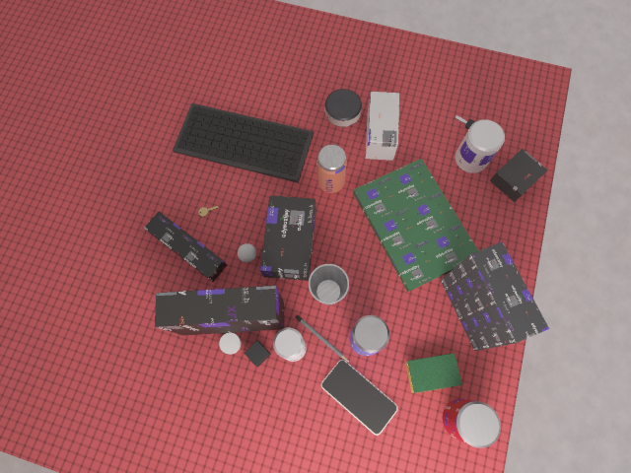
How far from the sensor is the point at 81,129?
1.090m

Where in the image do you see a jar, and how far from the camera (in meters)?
[331, 168], 0.911 meters

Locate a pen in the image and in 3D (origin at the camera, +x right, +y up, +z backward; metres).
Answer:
(320, 337), at (0.011, -0.204, -0.926)

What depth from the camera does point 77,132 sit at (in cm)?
108.8

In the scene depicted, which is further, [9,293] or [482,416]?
[9,293]

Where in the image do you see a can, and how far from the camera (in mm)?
(471,422), 778 mm

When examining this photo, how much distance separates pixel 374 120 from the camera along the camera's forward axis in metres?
0.990

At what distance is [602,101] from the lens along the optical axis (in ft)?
6.973

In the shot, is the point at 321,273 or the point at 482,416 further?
the point at 321,273

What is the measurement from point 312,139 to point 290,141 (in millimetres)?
52

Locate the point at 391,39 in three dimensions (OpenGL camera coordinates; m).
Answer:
(0.191, 0.491, -1.147)

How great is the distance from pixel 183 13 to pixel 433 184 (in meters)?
0.777

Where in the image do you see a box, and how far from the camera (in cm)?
(383, 125), 98.6 cm

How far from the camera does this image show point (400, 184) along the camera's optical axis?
1.006 meters

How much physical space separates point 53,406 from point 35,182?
0.497 m

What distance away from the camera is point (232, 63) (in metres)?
1.136

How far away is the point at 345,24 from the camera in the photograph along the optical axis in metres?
1.164

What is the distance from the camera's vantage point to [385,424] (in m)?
0.875

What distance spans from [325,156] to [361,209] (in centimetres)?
16.1

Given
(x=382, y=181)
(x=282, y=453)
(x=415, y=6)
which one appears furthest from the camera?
(x=415, y=6)

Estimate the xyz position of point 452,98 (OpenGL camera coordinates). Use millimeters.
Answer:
(325, 330, -1094)
